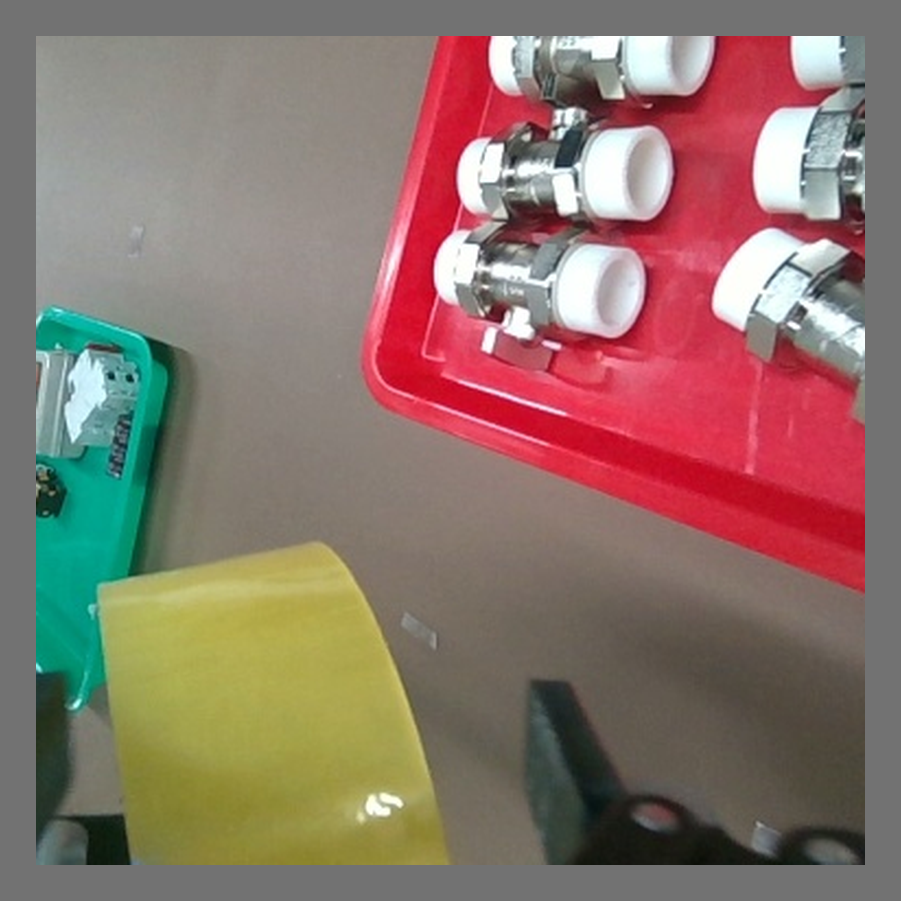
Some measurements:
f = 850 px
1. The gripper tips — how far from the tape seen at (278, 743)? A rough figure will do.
13 millimeters
